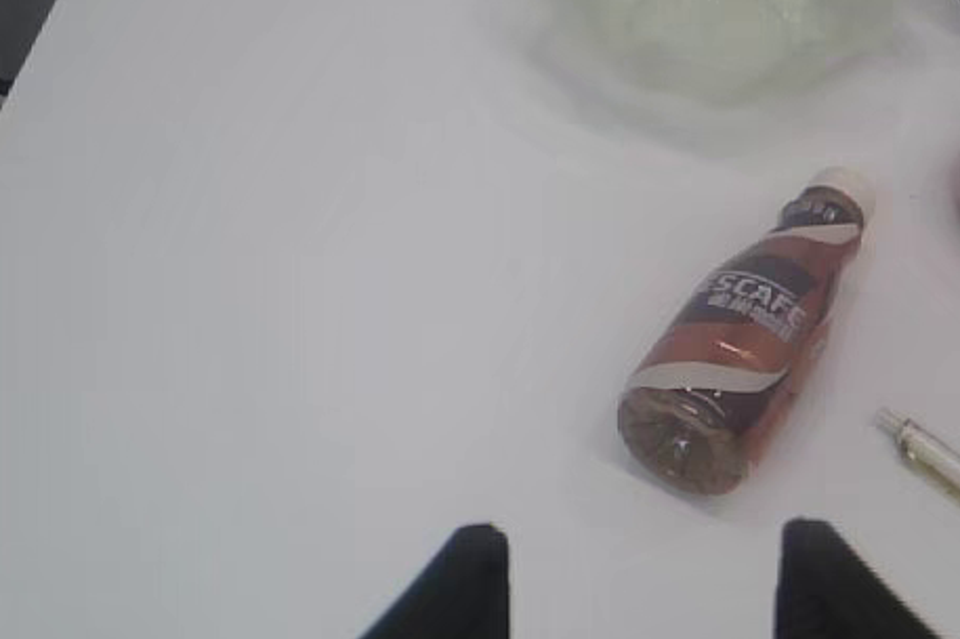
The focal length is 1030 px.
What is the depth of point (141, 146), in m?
0.528
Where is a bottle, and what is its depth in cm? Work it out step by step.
Location: (750, 331)
Opposite edges: (691, 295), (807, 367)
Apparent size = √((807 − 691)² + (367 − 295)²) = 137 px
Actual size ≈ 5.3 cm
Depth = focal length × actual size ÷ apparent size = 1030 × 5.3 ÷ 137 = 39.8 cm
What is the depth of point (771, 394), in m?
0.383
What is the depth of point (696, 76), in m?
0.569
